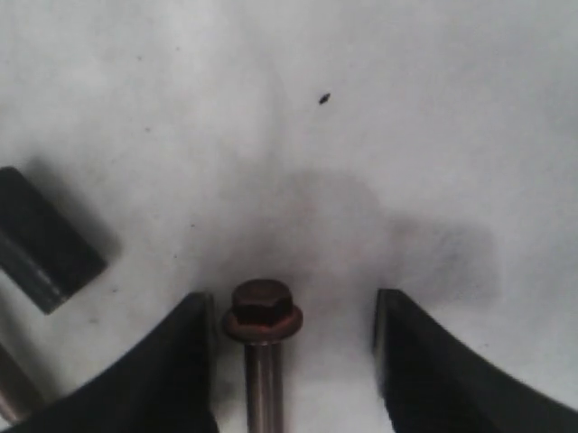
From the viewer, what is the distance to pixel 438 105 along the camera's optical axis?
111mm

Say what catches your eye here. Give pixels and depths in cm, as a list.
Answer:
- bolt (263, 361): 11.2 cm

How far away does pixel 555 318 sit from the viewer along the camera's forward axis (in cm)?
12.2

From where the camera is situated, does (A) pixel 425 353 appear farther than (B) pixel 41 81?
No

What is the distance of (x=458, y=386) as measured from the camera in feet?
0.237

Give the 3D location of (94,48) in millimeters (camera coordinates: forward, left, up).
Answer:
(107, 46, 35)

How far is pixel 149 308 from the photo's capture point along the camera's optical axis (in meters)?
0.118

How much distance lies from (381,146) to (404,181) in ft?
0.036

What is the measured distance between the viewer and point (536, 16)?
10.8cm

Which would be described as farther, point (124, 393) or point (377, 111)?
point (377, 111)

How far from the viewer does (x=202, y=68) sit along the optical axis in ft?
0.354

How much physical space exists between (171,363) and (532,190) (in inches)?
3.77

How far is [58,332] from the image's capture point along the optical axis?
11.9 cm

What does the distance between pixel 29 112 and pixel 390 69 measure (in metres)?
0.088

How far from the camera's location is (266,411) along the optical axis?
115mm

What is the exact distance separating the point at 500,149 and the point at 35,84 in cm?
11.5

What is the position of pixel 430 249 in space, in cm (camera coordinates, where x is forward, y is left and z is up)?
(11.7, -3.7, -1.4)
